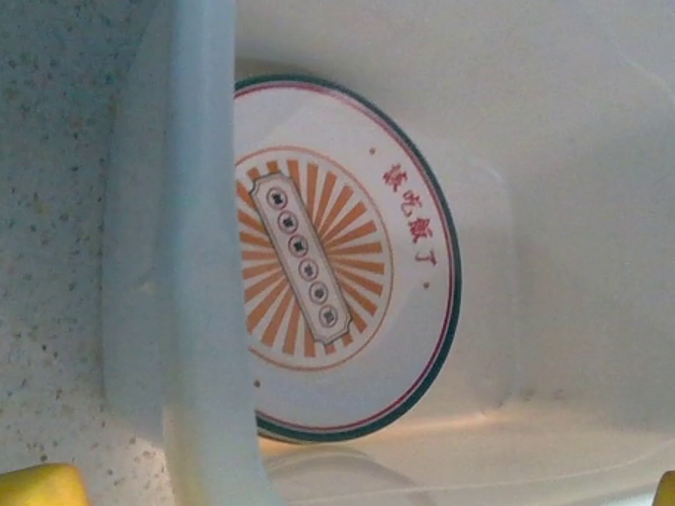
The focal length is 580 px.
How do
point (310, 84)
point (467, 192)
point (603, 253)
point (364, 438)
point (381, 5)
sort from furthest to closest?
point (467, 192) → point (603, 253) → point (364, 438) → point (310, 84) → point (381, 5)

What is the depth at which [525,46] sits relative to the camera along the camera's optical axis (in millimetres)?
302

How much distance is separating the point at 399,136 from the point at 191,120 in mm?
227

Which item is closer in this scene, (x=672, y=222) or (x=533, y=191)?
(x=672, y=222)

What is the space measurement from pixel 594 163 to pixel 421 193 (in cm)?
12.6

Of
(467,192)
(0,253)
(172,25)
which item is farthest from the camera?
(467,192)

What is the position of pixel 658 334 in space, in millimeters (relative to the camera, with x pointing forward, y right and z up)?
(331, 191, -48)

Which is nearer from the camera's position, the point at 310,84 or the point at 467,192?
the point at 310,84

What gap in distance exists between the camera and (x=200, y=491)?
0.310 feet

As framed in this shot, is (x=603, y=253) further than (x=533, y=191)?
No

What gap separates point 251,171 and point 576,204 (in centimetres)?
22.2

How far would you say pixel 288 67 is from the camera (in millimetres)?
311

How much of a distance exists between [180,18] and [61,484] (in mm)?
83

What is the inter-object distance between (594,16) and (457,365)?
0.708ft

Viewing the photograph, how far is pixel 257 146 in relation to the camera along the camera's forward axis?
0.283 m

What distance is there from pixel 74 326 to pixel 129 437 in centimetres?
5.5

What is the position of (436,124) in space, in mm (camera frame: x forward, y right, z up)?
(381, 65, 84)

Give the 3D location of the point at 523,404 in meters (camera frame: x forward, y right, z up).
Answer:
(0.398, 0.132, -0.108)

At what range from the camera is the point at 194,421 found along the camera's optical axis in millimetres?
96

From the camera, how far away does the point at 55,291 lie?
0.251 m

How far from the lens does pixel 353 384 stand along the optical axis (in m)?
0.284

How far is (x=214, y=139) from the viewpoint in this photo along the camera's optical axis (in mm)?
110

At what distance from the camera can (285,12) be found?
0.267 m
